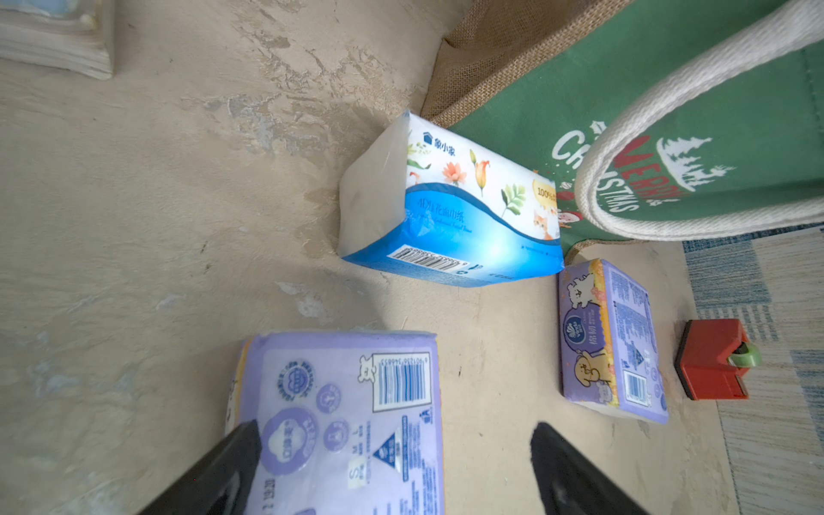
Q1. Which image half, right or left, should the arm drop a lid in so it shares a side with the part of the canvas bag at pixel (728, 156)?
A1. right

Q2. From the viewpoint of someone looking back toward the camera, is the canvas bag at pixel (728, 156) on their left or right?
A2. left

